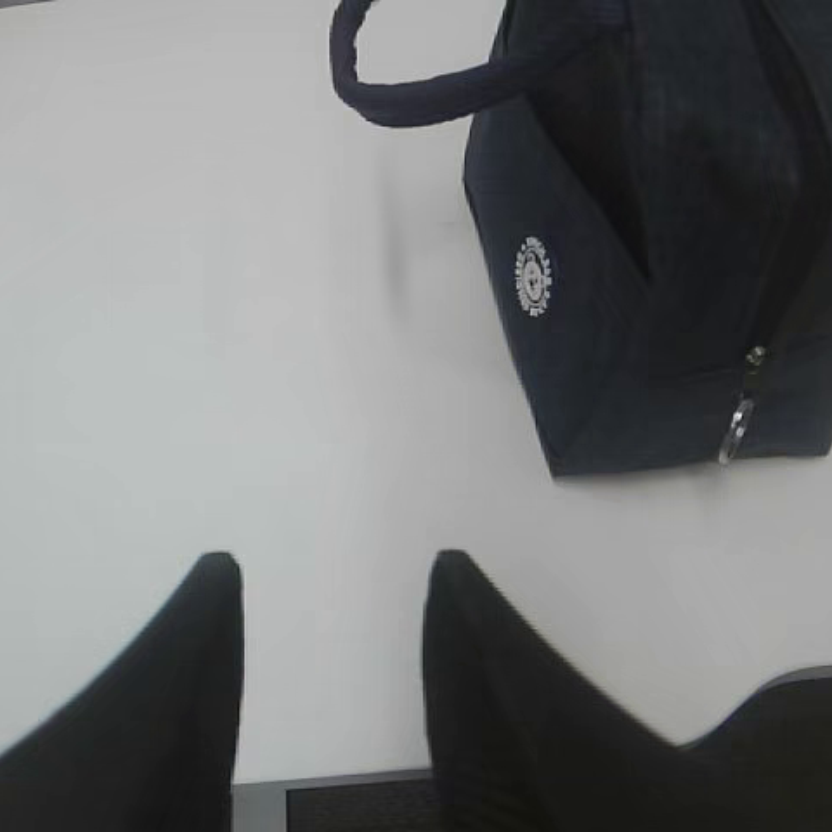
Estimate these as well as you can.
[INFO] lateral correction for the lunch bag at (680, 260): right
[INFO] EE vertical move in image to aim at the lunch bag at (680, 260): up
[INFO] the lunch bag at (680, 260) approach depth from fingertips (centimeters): 18
